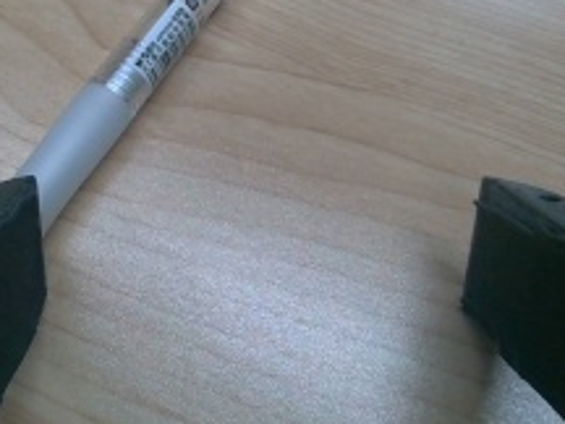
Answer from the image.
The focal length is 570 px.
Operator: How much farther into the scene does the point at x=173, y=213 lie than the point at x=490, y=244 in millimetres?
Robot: 22 mm
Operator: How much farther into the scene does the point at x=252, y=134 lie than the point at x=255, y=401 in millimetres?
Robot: 22 mm
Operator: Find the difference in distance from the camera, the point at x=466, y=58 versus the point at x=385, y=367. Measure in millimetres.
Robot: 32 mm
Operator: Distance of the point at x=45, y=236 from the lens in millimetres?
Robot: 105 mm
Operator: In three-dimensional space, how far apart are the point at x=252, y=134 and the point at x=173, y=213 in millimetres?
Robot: 24 mm
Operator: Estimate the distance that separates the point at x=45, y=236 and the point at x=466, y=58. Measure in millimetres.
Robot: 101 mm
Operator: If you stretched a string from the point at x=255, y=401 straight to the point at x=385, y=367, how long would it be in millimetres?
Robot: 23 mm
